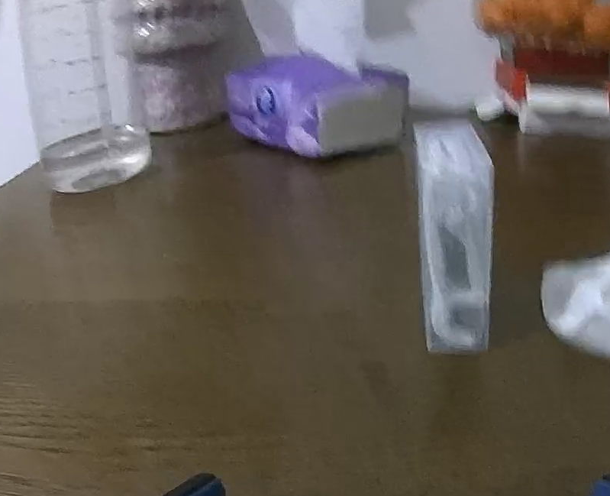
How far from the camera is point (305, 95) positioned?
1.442 feet

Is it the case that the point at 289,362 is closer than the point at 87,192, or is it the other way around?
the point at 289,362

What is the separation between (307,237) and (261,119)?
196 mm

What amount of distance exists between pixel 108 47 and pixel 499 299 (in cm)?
36.8

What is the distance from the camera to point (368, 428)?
18.8 cm

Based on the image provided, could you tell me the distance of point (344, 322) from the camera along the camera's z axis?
24.9 centimetres

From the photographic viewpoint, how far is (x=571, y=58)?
1.691 ft

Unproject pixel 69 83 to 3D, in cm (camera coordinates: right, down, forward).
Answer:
(-19.2, -13.6, 42.1)

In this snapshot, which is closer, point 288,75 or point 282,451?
point 282,451

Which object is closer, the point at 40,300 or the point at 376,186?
the point at 40,300

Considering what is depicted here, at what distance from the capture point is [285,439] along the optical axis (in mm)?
187

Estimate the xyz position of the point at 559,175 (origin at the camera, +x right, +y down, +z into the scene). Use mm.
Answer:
(198, -63, 419)

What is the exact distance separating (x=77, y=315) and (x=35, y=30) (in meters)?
0.262

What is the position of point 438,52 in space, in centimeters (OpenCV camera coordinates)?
(14.9, -23.7, 63.9)

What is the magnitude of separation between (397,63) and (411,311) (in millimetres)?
477

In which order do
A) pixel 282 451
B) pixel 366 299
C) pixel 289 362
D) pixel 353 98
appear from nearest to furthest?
pixel 282 451 → pixel 289 362 → pixel 366 299 → pixel 353 98

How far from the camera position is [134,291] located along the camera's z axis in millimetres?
291

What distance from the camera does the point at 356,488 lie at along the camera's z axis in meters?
0.164

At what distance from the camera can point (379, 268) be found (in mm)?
292

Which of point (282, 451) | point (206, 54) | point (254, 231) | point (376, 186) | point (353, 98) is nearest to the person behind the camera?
point (282, 451)

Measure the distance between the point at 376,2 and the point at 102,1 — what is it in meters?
0.333

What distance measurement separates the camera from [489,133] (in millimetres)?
534
